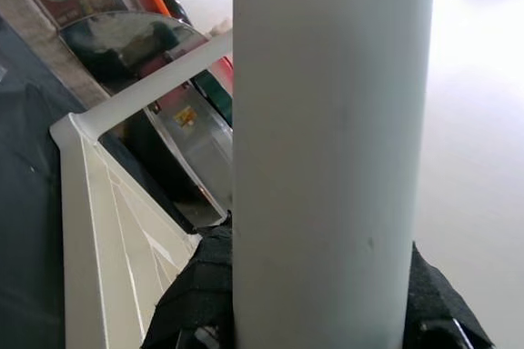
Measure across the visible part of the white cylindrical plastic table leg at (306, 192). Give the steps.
Actual span: about 2.9 cm
Opposite edges: (235, 192), (415, 192)
Span in pixels = 415 - 235 = 180 px
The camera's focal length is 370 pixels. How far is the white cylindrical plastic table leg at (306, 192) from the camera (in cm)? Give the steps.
Depth = focal length * actual span / span in pixels = 370 * 2.9 / 180 = 6.0 cm
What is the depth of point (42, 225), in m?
0.36
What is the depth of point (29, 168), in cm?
40.2
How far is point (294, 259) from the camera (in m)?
0.06
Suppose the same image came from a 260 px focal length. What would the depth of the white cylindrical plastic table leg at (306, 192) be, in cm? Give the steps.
Depth = focal length * actual span / span in pixels = 260 * 2.9 / 180 = 4.2 cm
